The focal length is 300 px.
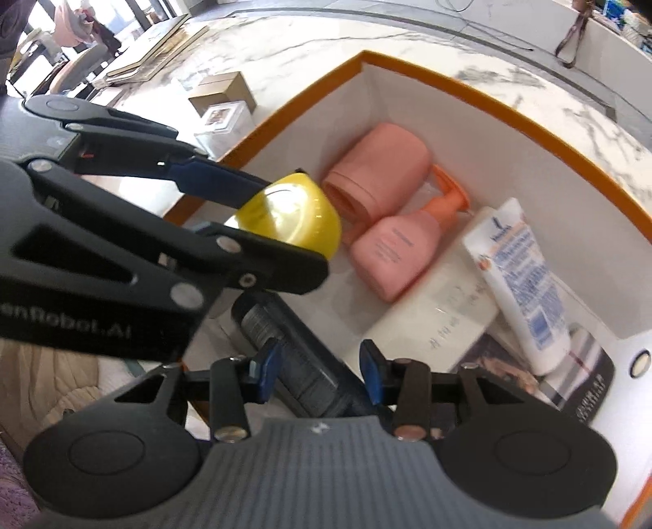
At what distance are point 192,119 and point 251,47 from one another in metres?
0.20

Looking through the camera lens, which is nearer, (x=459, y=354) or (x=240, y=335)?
(x=459, y=354)

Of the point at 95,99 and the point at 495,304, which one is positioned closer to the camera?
the point at 495,304

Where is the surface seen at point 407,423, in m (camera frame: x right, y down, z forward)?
(0.019, 0.033, 0.060)

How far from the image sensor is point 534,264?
161 mm

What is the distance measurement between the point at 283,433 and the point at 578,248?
0.22m

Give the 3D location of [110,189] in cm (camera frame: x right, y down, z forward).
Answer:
(-31.1, -12.5, 35.8)

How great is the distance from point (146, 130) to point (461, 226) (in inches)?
8.28

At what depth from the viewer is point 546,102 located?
10.39 inches

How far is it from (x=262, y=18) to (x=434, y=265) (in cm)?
63.8

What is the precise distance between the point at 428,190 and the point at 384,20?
56.98 inches

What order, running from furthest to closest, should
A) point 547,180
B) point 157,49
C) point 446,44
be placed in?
point 157,49
point 446,44
point 547,180

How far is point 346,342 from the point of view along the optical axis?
0.22 metres

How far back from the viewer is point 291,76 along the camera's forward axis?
353 millimetres

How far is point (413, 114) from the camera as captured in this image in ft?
0.62

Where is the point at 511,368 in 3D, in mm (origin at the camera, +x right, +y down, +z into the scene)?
(124, 62, 166)

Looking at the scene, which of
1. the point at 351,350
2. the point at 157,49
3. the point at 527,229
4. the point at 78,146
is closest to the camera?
the point at 78,146

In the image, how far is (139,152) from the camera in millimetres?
105

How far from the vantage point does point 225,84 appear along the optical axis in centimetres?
28.3

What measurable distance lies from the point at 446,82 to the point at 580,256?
0.15 m

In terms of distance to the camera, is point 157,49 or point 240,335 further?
point 157,49

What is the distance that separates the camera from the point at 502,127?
13.9cm

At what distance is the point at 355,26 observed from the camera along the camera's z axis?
385 mm
